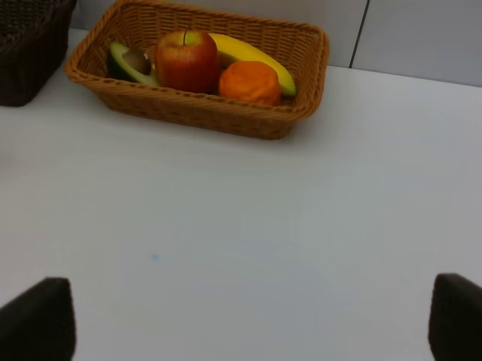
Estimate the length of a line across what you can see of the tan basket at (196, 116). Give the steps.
True size ~ 29.5 cm
Edge pixels: (76, 47), (323, 87)
Size in pixels = sqrt((323 - 76)**2 + (87 - 47)**2) = 250 px
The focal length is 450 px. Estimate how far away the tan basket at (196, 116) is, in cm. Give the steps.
Depth = focal length * true size / size in pixels = 450 * 29.5 / 250 = 53.1 cm
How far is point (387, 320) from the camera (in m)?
0.408
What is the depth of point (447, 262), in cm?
45.3
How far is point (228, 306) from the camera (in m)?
0.407
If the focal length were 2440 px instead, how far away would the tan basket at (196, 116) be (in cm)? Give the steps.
Depth = focal length * true size / size in pixels = 2440 * 29.5 / 250 = 287.9 cm
